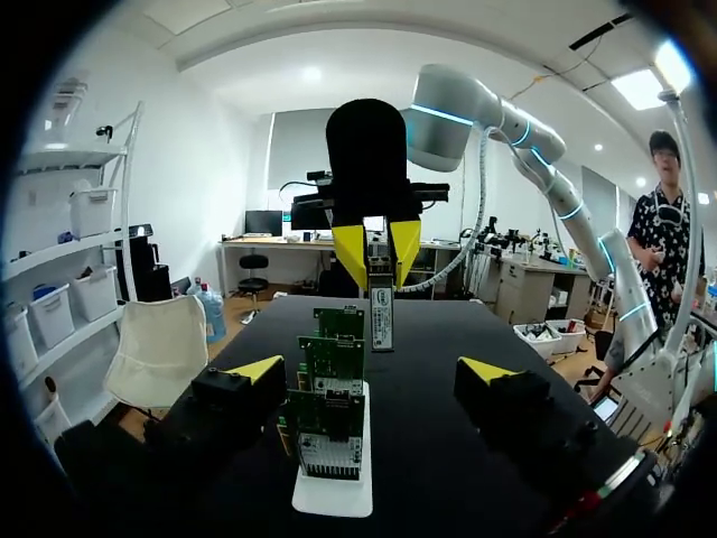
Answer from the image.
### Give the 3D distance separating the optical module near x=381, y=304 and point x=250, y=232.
~11.0 ft.

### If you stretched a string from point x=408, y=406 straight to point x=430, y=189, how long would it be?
~1.0 ft.

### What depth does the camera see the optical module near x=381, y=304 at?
~0.4 ft.

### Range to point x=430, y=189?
~0.7 ft.

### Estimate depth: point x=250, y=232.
~9.8 ft.

